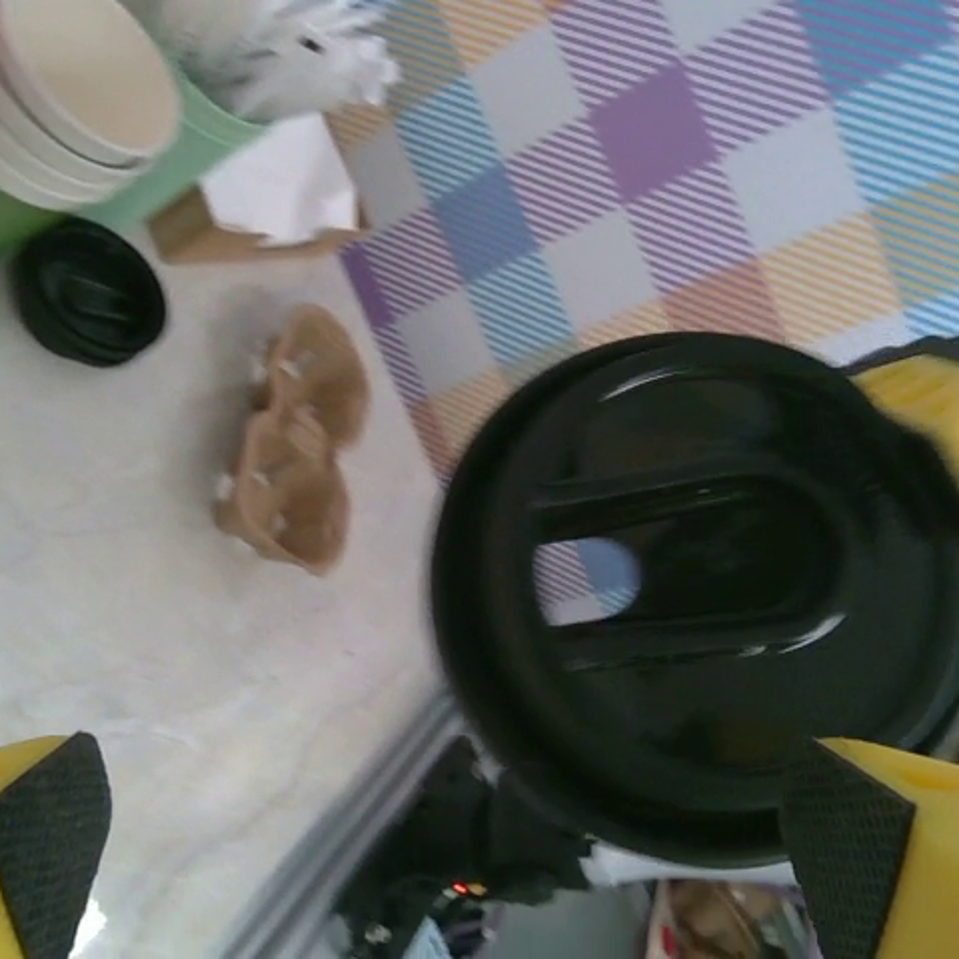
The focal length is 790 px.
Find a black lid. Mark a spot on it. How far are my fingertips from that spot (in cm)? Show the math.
Where the fingertips would meet: pixel (444, 778), depth ≈ 9.3 cm
Black lid: pixel (794, 528), depth ≈ 12.3 cm
Forward = object depth - fingertip depth = 12.3 - 9.3 = 3.0 cm
Right of the fingertips ≈ 5.5 cm
Down from the fingertips ≈ -2.8 cm
Straight-line distance = √(forward² + right² + down²) = √(3.0² + 5.5² + (-2.8)²) = 6.9 cm
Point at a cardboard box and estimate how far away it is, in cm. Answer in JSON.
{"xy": [184, 230], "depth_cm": 55.0}
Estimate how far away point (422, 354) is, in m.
0.84
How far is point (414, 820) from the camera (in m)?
0.59
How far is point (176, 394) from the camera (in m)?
0.54
